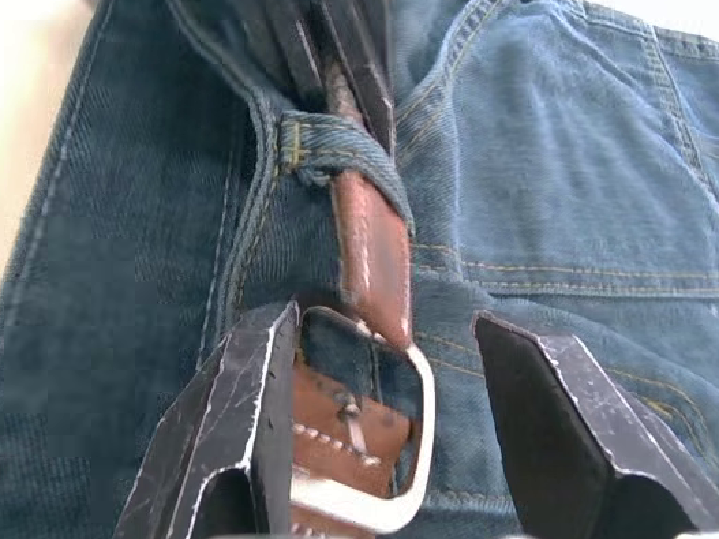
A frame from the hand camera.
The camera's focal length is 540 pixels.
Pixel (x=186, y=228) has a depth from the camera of 13.2 centimetres.
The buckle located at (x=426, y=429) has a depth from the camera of 12.7 centimetres.
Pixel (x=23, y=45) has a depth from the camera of 13.0 centimetres.
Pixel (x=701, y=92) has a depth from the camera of 28.2 centimetres.
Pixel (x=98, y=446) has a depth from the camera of 10.7 centimetres.
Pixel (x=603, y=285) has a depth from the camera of 19.6 centimetres.
